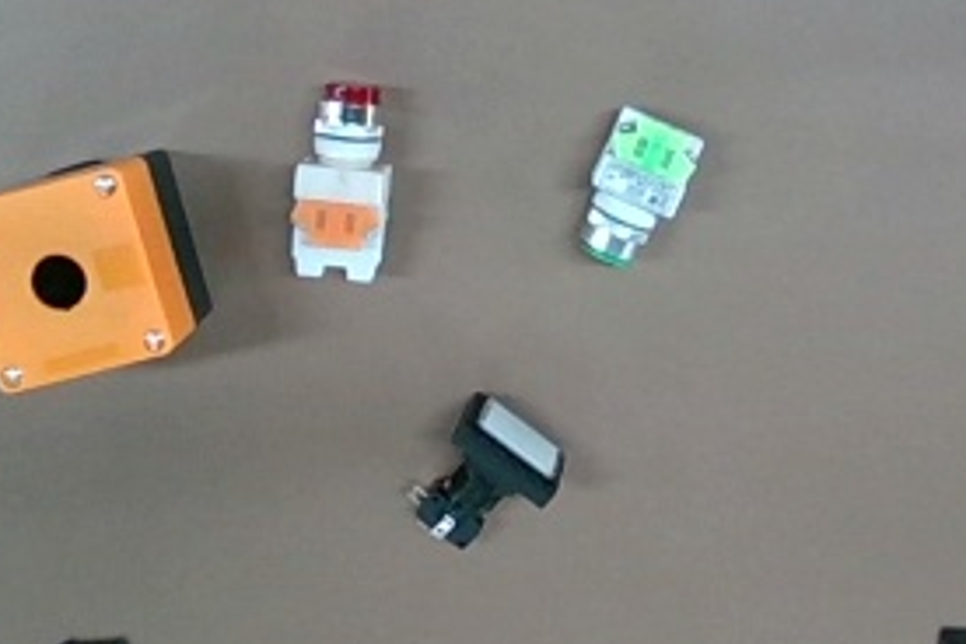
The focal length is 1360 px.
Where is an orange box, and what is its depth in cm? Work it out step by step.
Pixel: (78, 260)
Edge pixels: (53, 178), (107, 370)
Span in the image = √((107 - 53)² + (370 - 178)²) = 199 px
Real span ≈ 7.8 cm
Distance from the camera = focal length × real span / span in the image = 1360 × 7.8 / 199 = 53.3 cm
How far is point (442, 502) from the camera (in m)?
0.595
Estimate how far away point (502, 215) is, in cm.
59.5
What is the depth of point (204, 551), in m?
0.609
